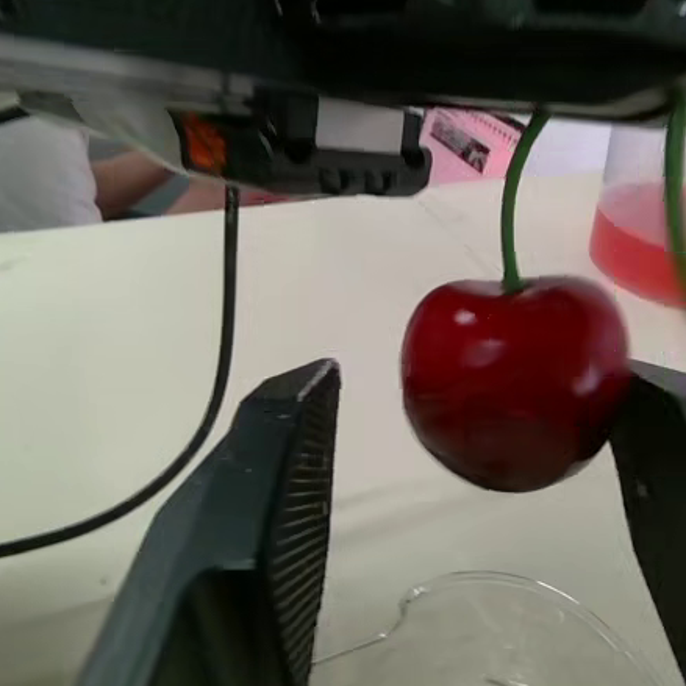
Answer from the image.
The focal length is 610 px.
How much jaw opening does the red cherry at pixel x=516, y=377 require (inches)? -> 1.2 in
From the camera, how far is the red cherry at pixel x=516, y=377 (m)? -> 0.078 m
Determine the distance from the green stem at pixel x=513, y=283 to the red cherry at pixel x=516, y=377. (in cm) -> 1.6 cm
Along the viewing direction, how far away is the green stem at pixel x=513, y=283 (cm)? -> 8.8 cm
